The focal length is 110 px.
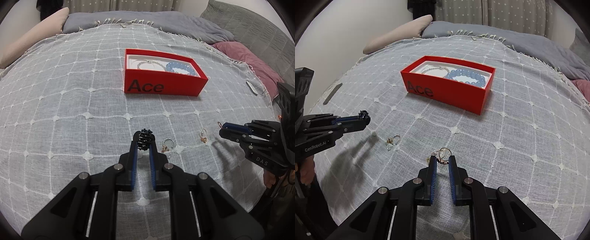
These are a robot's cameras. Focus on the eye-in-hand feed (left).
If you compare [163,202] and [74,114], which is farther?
[74,114]

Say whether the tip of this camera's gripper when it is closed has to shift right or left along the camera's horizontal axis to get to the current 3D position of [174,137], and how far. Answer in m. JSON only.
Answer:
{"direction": "right", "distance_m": 0.054}

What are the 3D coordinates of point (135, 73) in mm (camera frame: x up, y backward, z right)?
(74, -187, -13)

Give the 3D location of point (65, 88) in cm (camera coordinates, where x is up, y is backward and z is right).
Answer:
(6.2, -21.2, -17.7)

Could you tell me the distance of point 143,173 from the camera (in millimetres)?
145

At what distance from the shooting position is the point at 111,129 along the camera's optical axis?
0.582ft

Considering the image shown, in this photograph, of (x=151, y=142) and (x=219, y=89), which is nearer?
(x=151, y=142)

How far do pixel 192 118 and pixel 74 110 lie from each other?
0.757 feet

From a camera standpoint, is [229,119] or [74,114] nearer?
[74,114]

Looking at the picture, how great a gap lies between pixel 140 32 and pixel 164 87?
1.667 feet

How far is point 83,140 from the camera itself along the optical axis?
15.8 cm

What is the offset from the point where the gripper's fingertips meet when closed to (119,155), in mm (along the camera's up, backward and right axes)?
(-22, -24, -34)

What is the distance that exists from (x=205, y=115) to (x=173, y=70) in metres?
0.12

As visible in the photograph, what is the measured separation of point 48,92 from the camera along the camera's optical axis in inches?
7.93

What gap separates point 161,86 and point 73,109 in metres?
0.18

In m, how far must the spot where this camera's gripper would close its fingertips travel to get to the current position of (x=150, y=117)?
0.08

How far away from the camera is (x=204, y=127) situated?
205 mm

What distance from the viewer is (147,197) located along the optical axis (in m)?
0.13

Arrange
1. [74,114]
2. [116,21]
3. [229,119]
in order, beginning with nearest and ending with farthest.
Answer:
1. [74,114]
2. [229,119]
3. [116,21]

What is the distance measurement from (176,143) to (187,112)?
0.252 ft

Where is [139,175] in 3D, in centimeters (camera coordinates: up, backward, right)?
(-8.3, -14.3, -0.4)

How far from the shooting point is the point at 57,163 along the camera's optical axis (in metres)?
0.13

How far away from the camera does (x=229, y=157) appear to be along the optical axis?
6.70 inches

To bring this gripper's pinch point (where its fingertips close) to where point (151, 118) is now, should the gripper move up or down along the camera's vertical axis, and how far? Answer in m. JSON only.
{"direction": "up", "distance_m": 0.030}

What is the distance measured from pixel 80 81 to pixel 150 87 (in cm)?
16.6

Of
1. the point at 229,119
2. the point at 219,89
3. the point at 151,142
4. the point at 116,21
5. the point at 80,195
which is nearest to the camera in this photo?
the point at 80,195

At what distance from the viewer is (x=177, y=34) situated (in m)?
0.60
